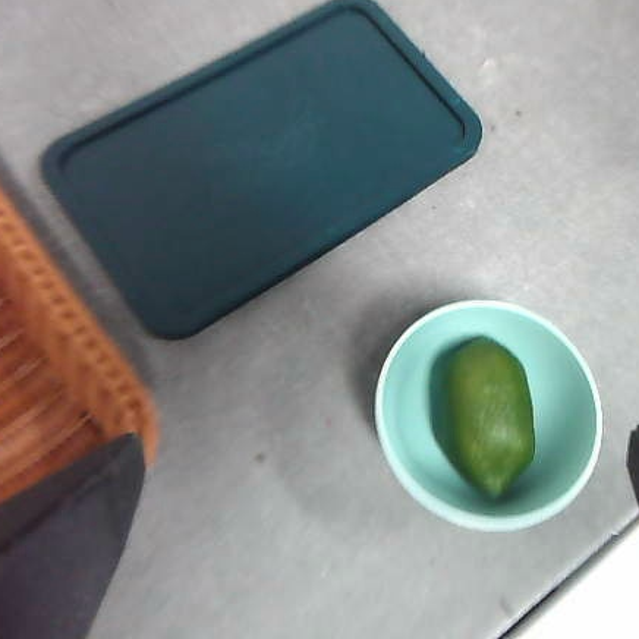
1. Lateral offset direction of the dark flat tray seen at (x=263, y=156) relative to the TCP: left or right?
left
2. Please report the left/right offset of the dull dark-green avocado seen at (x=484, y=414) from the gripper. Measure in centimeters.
5.0 centimeters right
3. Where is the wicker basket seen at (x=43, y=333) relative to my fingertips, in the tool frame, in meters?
0.188 meters left; 0.078 meters down; 0.224 meters forward
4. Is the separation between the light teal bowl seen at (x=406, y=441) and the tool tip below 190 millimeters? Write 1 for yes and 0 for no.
0
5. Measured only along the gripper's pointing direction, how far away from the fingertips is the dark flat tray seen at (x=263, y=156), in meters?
0.349 meters
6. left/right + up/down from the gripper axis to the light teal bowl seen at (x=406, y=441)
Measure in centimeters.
0.9 centimeters right; 14.3 centimeters down
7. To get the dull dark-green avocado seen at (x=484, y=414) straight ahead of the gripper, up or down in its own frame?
down
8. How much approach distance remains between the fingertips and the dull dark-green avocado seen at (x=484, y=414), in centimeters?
20.9 centimeters
